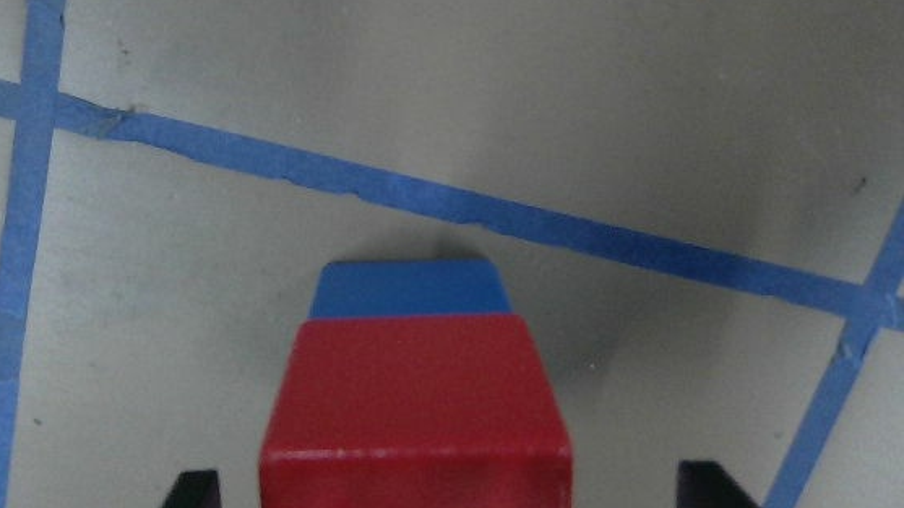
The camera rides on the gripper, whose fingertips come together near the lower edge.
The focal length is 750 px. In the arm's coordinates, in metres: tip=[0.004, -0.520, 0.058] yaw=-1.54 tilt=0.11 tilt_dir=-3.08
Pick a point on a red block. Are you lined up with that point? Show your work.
Red block: pixel (417, 453)
Spot straight below the gripper: (429, 365)
Offset right in the image ≈ -0.006 m
Offset up in the image ≈ 0.028 m, after correcting for the viewing angle (in raw pixels, the point is below the landing spot)
Image right, in the arm's axes = (cos(yaw), sin(yaw)) = (cos(-1.54), sin(-1.54)) = (0.031, -1.000)
Image up, in the arm's axes = (-sin(yaw), cos(yaw)) = (1.000, 0.031)
Move = offset right · image right + offset up · image up = -0.006 · (0.031, -1.000) + 0.028 · (1.000, 0.031) = (0.028, 0.007) m
Target = tip + move = (0.004, -0.520) + (0.028, 0.007) = (0.032, -0.513) m
Length of the move = √(0.028² + 0.007²) = 0.029 m
Lined up (within 0.02 m)? 0.029 ≥ 0.02, so no
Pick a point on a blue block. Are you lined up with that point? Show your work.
Blue block: pixel (411, 288)
Spot straight below the gripper: (429, 365)
Offset right in the image ≈ -0.005 m
Offset up in the image ≈ 0.031 m
Image right, in the arm's axes = (cos(yaw), sin(yaw)) = (cos(-1.54), sin(-1.54)) = (0.031, -1.000)
Image up, in the arm's axes = (-sin(yaw), cos(yaw)) = (1.000, 0.031)
Move = offset right · image right + offset up · image up = -0.005 · (0.031, -1.000) + 0.031 · (1.000, 0.031) = (0.031, 0.006) m
Target = tip + move = (0.004, -0.520) + (0.031, 0.006) = (0.035, -0.514) m
Length of the move = √(0.031² + 0.006²) = 0.032 m
Lined up (within 0.02 m)? 0.032 ≥ 0.02, so no
